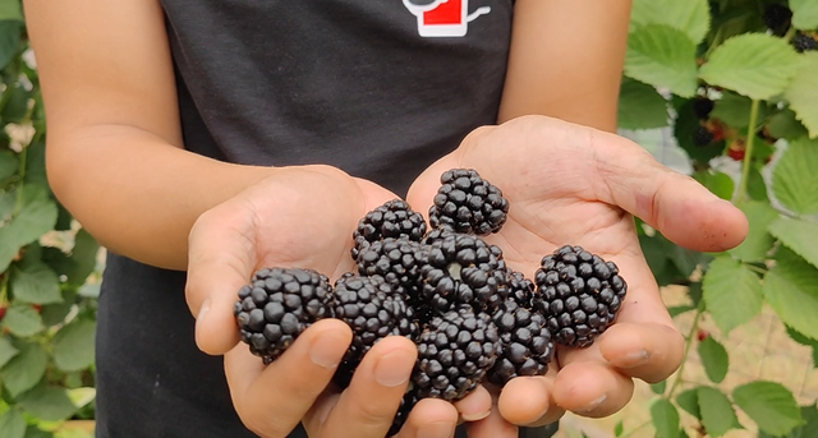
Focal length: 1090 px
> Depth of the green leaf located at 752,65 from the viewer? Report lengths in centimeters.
Looks like 53.4 cm.
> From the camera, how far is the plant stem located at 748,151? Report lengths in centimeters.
Approximately 56.0 cm.
